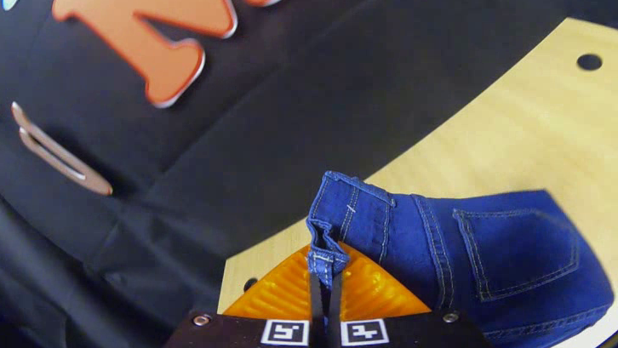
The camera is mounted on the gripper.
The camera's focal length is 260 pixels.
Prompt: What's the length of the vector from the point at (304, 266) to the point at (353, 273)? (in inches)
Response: 0.9

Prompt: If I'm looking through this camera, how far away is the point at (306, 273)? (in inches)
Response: 4.2

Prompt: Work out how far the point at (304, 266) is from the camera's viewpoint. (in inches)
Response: 4.4

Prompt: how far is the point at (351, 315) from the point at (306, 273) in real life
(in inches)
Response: 1.3

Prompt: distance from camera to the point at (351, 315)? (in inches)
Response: 3.1

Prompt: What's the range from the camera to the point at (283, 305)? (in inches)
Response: 3.4

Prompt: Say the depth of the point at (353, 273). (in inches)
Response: 4.2

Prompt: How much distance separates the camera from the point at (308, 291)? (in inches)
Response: 3.7

